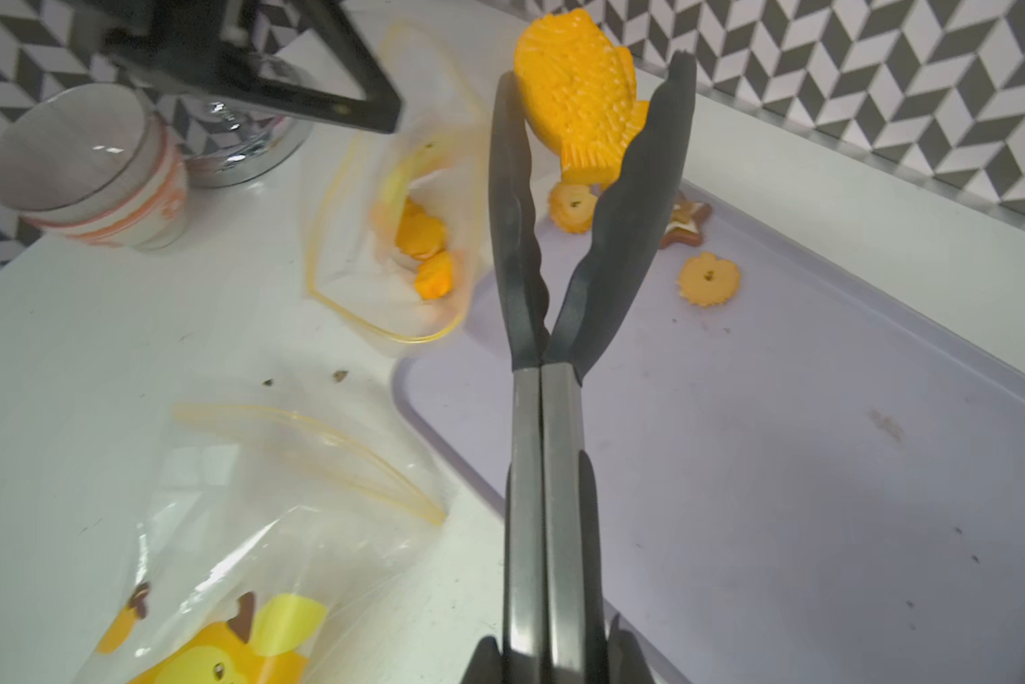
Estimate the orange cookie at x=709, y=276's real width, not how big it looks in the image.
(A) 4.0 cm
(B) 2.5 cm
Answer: (A)
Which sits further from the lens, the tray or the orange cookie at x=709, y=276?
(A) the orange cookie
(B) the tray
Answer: (A)
